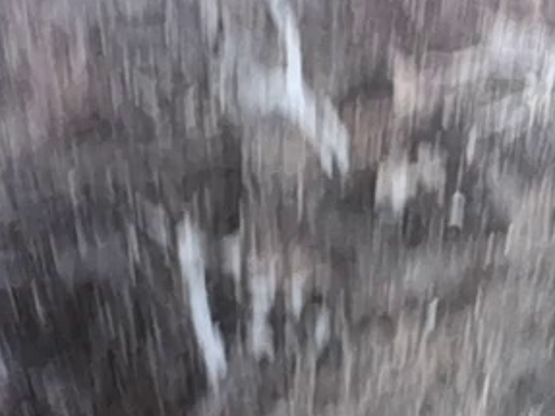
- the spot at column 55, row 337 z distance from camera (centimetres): 16
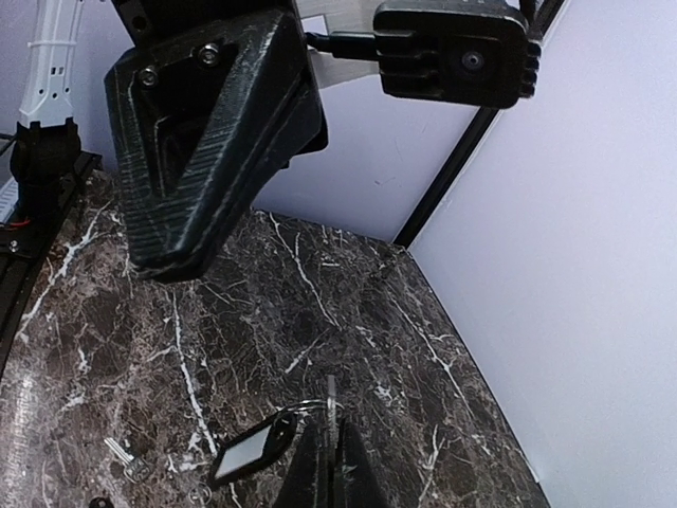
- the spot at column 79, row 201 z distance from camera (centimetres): 47
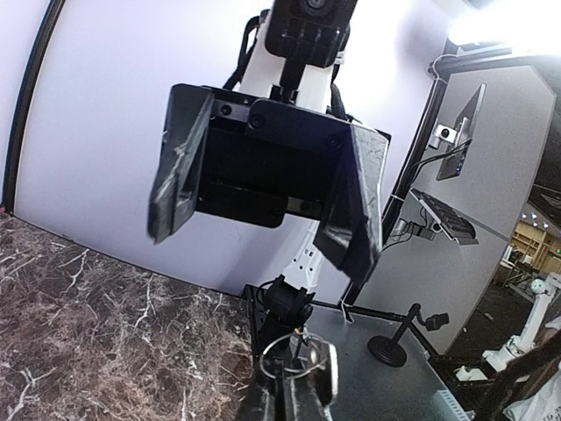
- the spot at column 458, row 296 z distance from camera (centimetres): 117
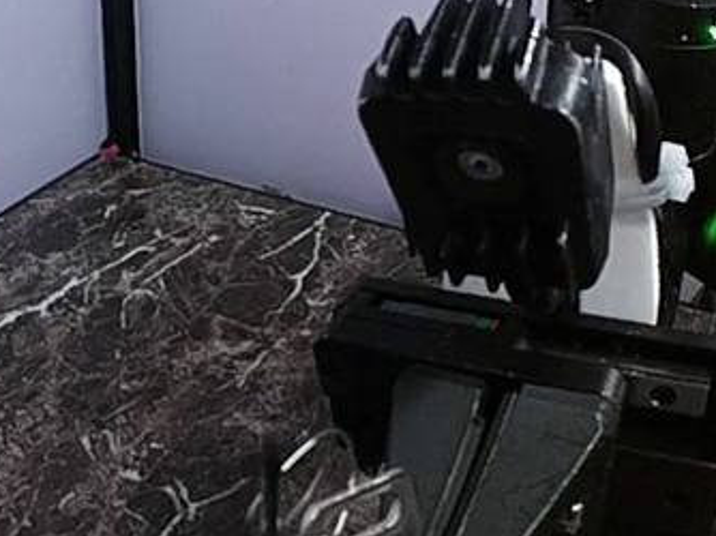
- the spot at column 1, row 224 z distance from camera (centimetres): 69
